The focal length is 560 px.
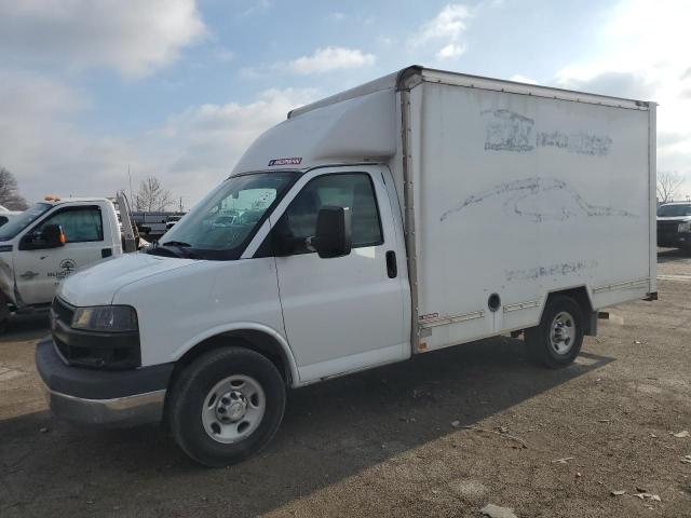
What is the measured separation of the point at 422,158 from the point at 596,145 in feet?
8.62

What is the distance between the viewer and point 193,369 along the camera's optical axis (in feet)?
12.6

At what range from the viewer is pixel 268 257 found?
411 centimetres

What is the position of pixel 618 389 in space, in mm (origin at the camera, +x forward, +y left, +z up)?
(5598, -2736, -1306)

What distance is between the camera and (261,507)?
3506 millimetres

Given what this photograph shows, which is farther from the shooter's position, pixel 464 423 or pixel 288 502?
pixel 464 423

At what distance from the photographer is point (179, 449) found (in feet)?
14.2

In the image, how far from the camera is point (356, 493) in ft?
12.0

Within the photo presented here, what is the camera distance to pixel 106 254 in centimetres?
882

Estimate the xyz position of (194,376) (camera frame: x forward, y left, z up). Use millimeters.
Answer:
(3807, 1028, -800)

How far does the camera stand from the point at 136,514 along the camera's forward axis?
345cm

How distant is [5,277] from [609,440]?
8249mm

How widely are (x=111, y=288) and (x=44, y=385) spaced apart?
0.93m

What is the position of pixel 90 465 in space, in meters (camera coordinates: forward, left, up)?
(4.11, 1.88, -1.52)

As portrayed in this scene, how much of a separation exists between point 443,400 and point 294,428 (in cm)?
151

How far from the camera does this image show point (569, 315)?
6277mm

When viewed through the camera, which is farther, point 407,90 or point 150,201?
point 150,201

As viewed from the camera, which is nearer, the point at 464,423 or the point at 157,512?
the point at 157,512

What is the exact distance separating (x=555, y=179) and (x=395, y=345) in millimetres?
2615

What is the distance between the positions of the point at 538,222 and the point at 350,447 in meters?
3.00

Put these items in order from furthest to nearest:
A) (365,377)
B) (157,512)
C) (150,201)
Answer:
(150,201)
(365,377)
(157,512)

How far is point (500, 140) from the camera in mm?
5371

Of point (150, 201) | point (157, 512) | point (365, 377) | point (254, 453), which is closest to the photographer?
point (157, 512)
